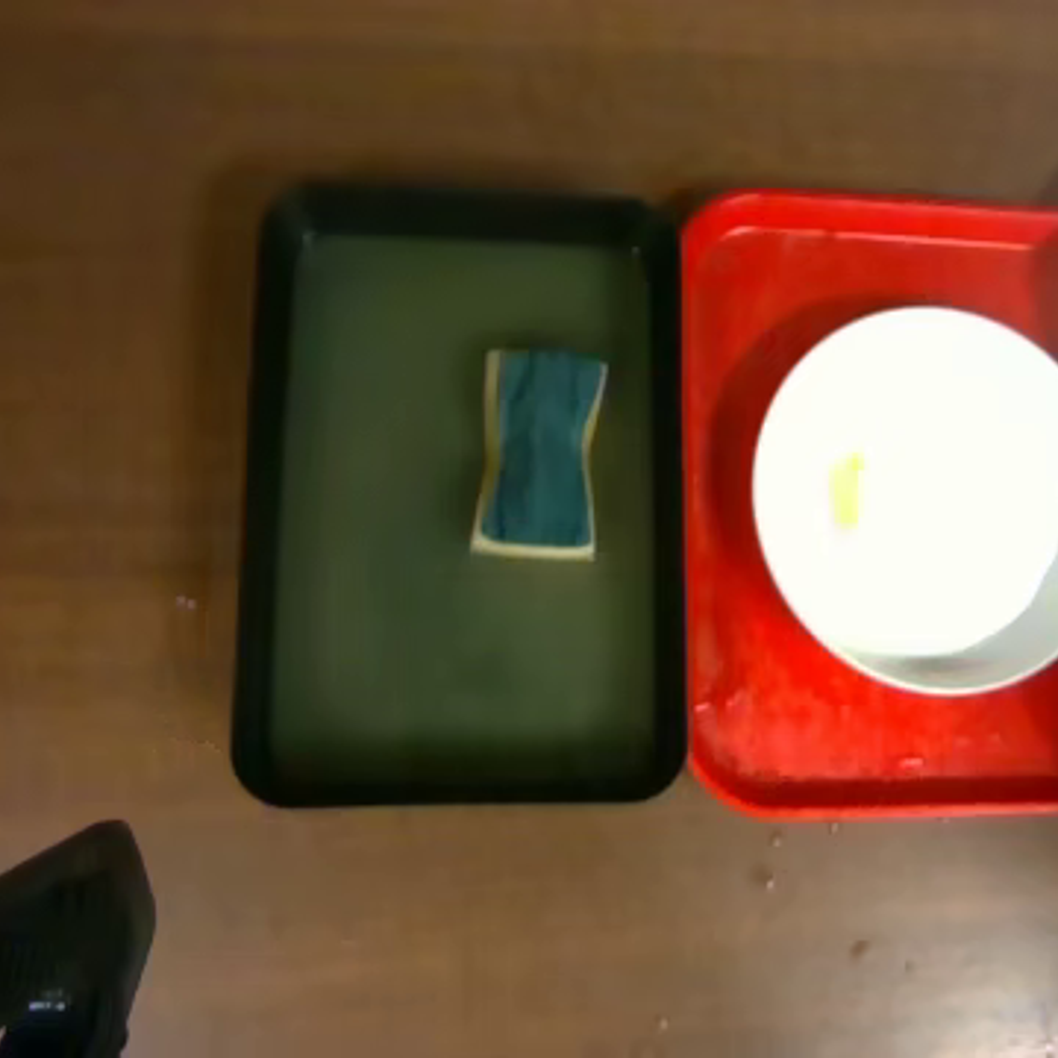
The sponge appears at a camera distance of 42 cm.
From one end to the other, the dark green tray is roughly 27 cm.
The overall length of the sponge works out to 9 cm.
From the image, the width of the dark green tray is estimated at 19 cm.
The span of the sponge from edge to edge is 4 cm.
